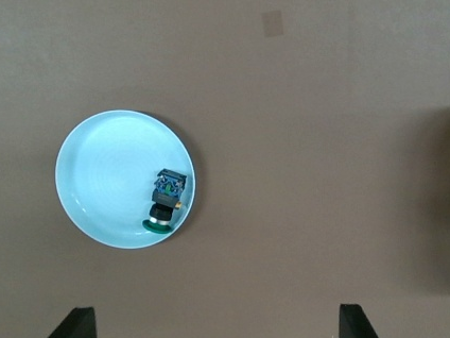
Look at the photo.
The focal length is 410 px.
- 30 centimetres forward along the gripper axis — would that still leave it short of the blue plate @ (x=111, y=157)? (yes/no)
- yes
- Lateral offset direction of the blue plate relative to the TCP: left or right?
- left
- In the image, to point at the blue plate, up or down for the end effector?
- up
